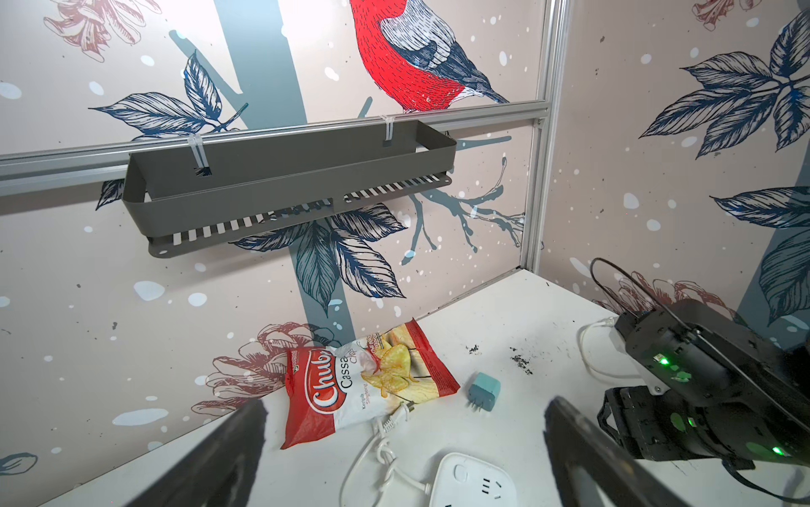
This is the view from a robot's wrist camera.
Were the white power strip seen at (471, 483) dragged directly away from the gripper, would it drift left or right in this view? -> Right.
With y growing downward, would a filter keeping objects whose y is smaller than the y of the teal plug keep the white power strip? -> No.
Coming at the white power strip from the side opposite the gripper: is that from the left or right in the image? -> Right.
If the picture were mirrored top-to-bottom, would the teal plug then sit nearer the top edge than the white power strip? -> No.
